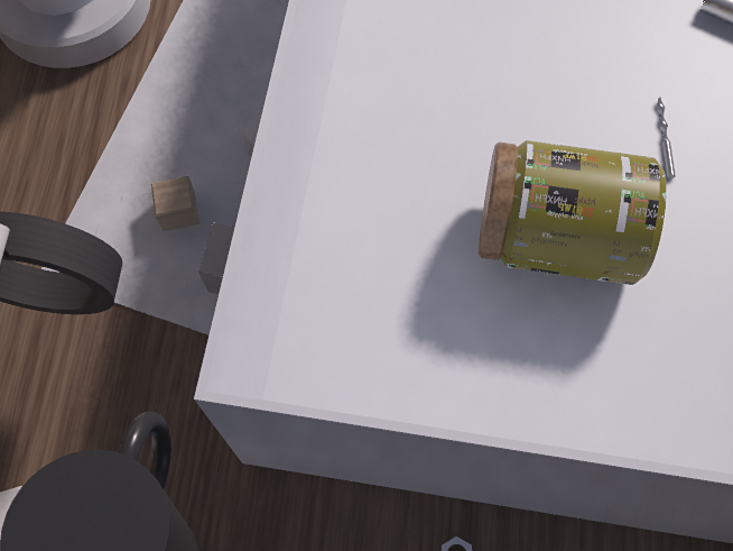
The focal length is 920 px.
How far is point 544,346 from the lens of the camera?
24.87 inches

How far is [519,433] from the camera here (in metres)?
0.61

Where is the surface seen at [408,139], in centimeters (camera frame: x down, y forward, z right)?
(-10.3, 69.5, 3.2)

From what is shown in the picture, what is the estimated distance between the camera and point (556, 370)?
24.61 inches

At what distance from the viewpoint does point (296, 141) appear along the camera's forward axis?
0.61 meters

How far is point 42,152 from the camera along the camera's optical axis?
27.60 inches

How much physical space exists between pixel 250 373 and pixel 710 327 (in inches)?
12.57

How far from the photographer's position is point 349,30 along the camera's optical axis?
28.86 inches

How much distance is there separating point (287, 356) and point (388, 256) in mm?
102

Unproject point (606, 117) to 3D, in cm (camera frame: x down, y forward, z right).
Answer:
(-12.1, 70.0, 18.4)

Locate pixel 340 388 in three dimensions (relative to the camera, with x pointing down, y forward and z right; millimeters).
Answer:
(77, 623, -18)

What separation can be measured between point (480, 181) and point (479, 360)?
13.9cm

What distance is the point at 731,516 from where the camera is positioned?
503mm

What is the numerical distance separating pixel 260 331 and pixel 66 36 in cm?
29.7

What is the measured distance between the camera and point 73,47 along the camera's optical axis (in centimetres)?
70.3

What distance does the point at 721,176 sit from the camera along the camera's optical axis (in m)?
0.68
